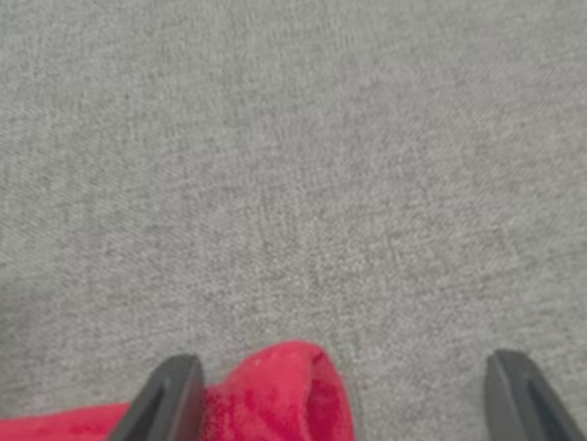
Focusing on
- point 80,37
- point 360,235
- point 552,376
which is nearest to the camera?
point 552,376

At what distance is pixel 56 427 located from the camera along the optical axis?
104 mm

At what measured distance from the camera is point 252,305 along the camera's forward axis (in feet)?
0.37

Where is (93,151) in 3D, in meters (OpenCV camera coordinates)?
(-0.038, -0.013, 0.142)

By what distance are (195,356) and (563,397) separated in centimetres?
5.3

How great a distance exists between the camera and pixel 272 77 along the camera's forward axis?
146mm

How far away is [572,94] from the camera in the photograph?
12.9 cm

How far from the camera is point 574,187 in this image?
0.12 m

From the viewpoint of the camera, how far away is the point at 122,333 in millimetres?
114

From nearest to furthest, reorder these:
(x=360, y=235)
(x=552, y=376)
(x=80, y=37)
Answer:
(x=552, y=376) < (x=360, y=235) < (x=80, y=37)

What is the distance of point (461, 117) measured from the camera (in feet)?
0.43

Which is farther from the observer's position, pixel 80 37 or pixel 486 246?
pixel 80 37

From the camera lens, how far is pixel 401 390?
100 millimetres

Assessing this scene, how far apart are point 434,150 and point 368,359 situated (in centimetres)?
4.2

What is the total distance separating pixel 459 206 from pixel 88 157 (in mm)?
72

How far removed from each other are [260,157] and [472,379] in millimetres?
58

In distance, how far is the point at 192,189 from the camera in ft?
0.43

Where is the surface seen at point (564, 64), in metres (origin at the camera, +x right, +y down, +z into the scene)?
(0.051, -0.029, 0.133)

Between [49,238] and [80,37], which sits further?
[80,37]

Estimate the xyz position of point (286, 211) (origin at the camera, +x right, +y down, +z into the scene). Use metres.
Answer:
(-0.001, -0.001, 0.124)

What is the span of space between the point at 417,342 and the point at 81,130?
82 millimetres

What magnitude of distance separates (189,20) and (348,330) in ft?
0.29
